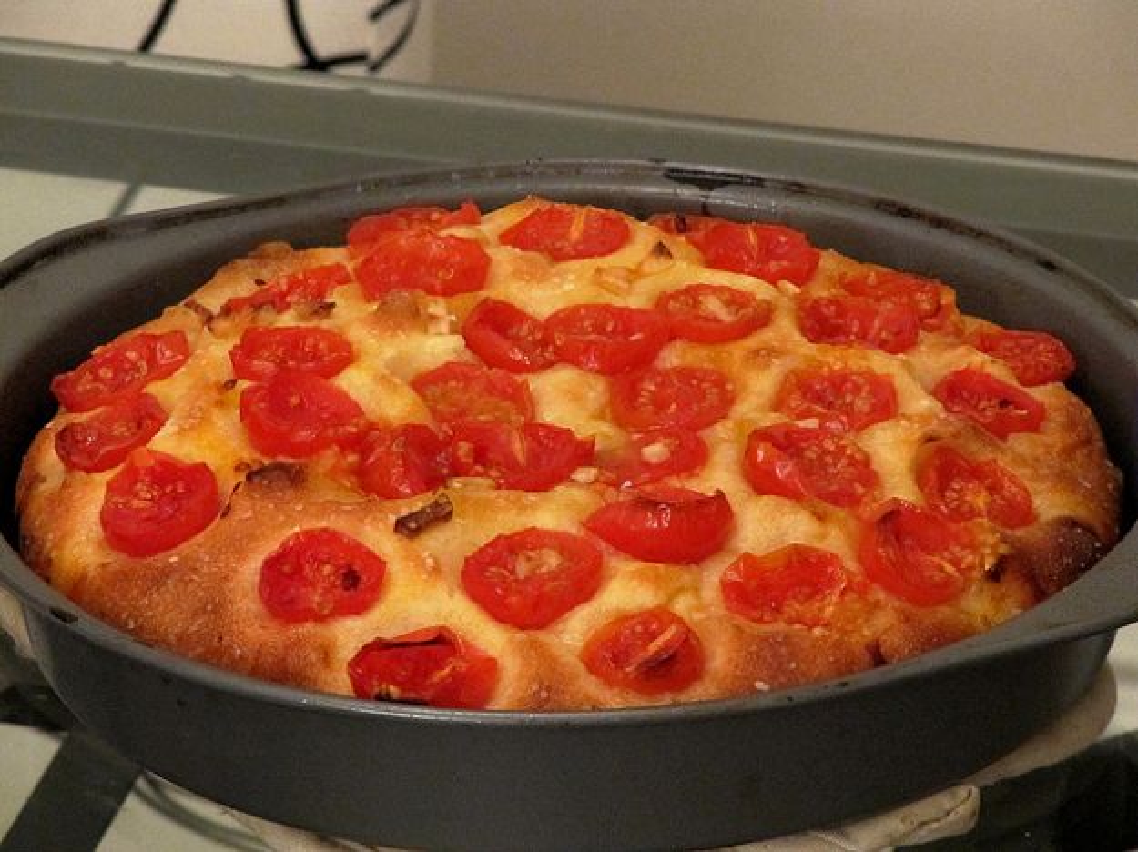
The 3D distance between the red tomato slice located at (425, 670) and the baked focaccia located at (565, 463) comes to 6.8 cm.
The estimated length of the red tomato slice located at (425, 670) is 2.8 cm.
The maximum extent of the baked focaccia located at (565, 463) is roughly 22.7 cm.
